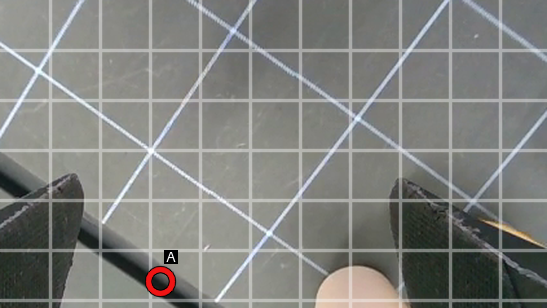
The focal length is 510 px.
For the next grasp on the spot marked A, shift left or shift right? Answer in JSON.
{"result": "left"}
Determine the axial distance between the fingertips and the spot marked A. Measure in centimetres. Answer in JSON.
{"result_cm": 8.2}
